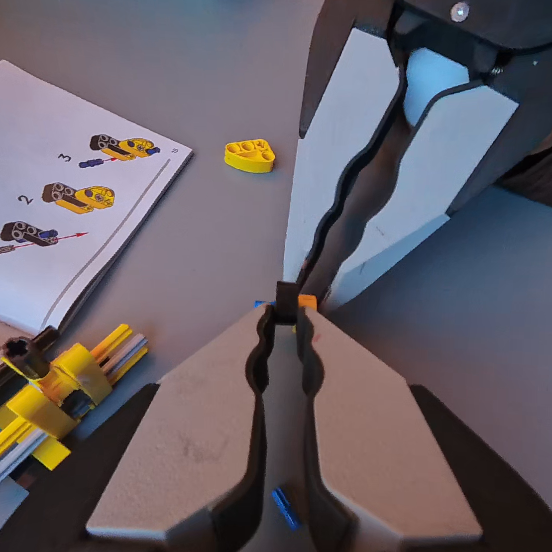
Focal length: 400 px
1. is the camera less than 3 inches away from the part-built yellow model at (53, 395)
True or false?
False.
2. Tell me the distance between the grey table at (120, 75) and pixel (377, 398).
About 9 inches.
3. which of the open instruction booklet at (17, 204) and the grey table at (120, 75) does the camera see from farther away
The grey table.
4. What's the z-distance of pixel (197, 379) from the camera?
About 4 inches.
5. Give me the range from the camera to pixel (116, 305).
About 7 inches.
6. Next: depth of pixel (236, 103) minus depth of pixel (377, 398).
About 6 inches.
7. Answer this for the image: pixel (92, 550) closer to the camera than pixel (380, 92)? True or false?
True.
